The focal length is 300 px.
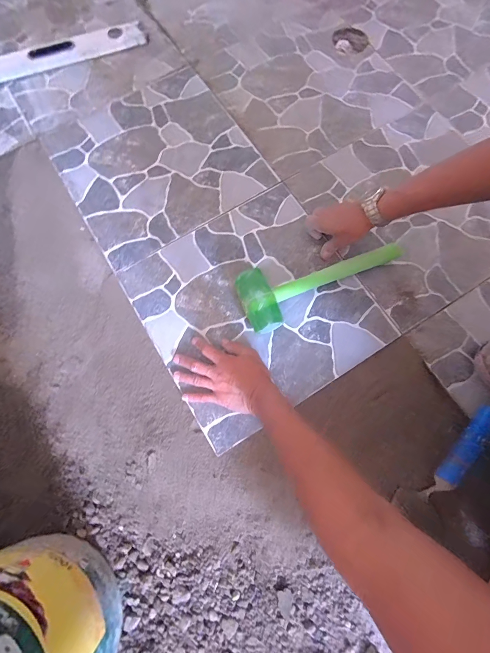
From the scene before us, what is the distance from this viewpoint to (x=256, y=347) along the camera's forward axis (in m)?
0.564

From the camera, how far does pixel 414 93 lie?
0.702 m

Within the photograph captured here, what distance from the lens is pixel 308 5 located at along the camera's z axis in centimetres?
77.0

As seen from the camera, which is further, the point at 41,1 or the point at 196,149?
the point at 41,1

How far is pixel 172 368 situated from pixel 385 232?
503 mm

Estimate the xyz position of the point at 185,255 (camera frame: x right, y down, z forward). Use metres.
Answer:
(-0.120, -0.144, 0.612)

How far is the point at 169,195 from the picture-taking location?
2.113ft

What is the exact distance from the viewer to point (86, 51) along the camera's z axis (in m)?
0.730

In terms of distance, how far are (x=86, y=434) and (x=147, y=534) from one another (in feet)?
0.651

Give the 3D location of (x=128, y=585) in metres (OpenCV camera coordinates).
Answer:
(-0.190, 0.424, 0.489)

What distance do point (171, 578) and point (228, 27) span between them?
3.870ft

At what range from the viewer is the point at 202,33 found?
752mm

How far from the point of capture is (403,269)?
1.964 ft

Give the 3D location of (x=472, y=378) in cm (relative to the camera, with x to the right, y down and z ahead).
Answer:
(41.3, 9.5, 54.2)

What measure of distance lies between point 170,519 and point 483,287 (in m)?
0.717

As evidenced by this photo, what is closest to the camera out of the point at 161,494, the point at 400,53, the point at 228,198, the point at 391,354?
the point at 161,494

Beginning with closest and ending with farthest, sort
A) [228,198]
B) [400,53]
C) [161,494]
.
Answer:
[161,494]
[228,198]
[400,53]

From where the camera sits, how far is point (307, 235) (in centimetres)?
62.0

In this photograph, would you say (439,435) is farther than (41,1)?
No

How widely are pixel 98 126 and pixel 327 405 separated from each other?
0.791m

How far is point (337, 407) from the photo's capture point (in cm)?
58.1

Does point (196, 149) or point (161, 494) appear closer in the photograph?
point (161, 494)

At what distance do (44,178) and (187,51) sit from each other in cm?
45.9
